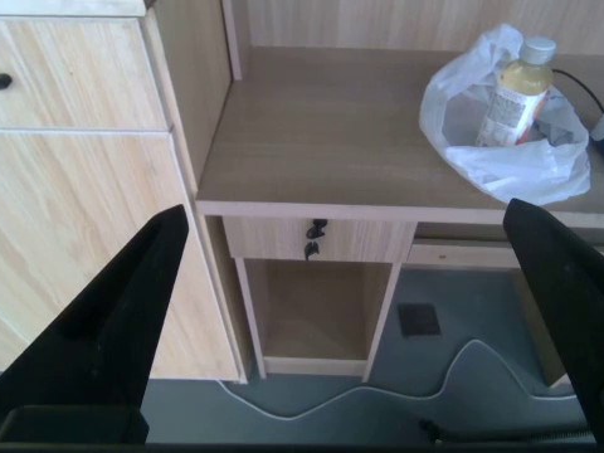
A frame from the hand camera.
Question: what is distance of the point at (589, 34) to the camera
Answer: About 81.8 centimetres.

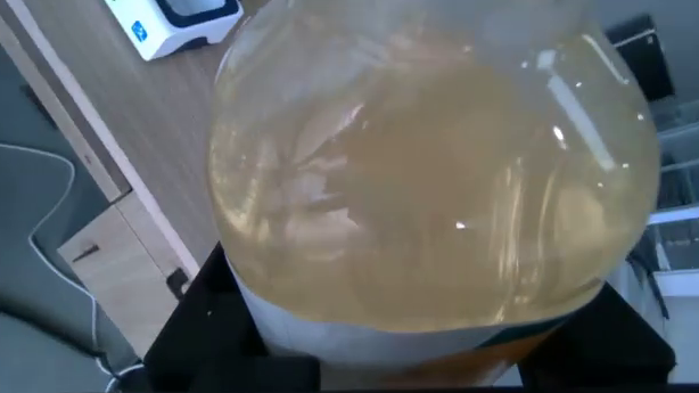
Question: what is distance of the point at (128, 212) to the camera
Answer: About 47.1 centimetres.

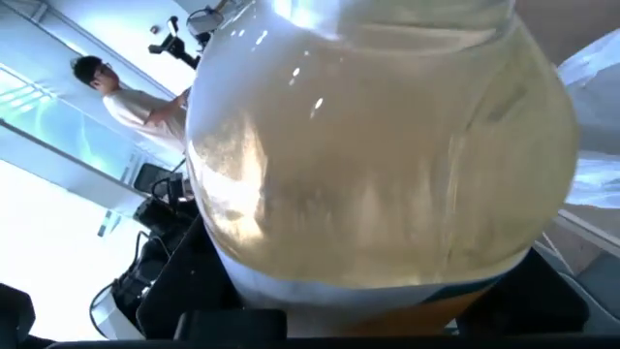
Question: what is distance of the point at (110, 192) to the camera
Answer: About 298.6 centimetres.

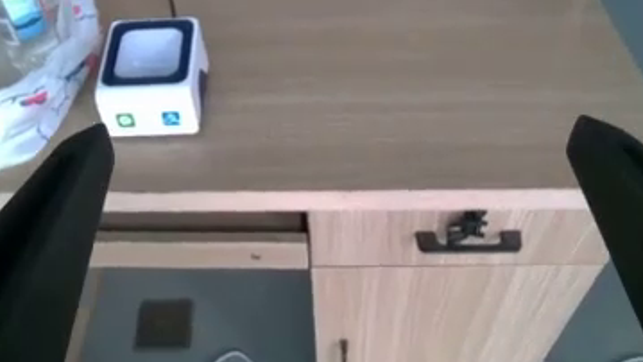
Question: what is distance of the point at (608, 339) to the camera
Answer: About 129.8 centimetres.

